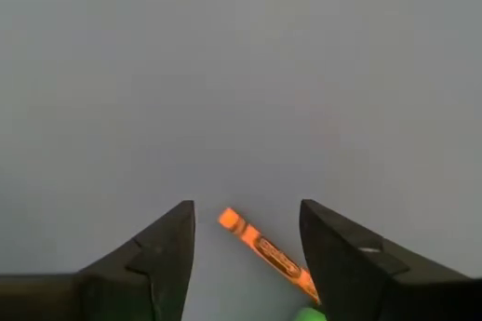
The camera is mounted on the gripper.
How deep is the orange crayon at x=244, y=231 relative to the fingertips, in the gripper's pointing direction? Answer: Close to 2.9 cm.
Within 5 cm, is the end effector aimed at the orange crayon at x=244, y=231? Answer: Yes.
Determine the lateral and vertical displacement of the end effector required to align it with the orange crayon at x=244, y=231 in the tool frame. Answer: It's 0.2 cm right and 2.5 cm down.
